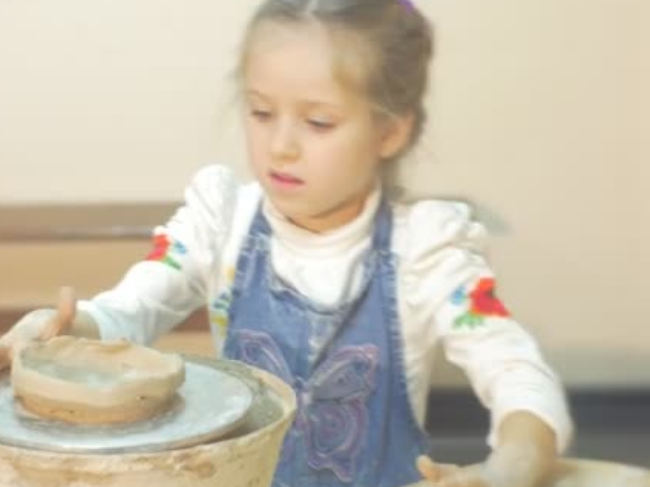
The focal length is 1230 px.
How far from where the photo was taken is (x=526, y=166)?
8.58 feet

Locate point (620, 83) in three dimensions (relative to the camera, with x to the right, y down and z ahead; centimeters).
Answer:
(61, -33, 258)

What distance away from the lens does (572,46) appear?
2.56 m

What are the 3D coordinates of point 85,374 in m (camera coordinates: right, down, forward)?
(-0.15, 0.08, 0.78)

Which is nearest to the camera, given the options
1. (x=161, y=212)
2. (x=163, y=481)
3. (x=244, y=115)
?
(x=163, y=481)

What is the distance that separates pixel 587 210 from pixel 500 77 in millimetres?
344

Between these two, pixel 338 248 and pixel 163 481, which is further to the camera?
pixel 338 248

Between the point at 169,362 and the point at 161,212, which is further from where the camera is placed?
the point at 161,212

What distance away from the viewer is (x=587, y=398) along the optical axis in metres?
2.72

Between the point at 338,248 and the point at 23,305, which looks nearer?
the point at 338,248

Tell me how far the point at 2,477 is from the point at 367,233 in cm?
55

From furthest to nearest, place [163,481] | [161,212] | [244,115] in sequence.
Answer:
1. [161,212]
2. [244,115]
3. [163,481]

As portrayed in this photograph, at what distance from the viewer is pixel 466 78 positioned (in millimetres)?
2574

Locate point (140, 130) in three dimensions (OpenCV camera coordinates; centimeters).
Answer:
(-40, -24, 262)

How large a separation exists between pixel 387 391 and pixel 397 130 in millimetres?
247

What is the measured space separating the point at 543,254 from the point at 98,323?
1747mm

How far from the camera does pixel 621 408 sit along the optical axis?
8.92 feet

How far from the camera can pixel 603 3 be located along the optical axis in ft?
8.34

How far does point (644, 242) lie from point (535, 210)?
248 millimetres

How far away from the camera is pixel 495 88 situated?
2.58 m

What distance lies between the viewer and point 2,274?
2.67 metres

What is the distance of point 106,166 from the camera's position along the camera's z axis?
2640mm

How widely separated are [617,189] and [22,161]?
1.28m
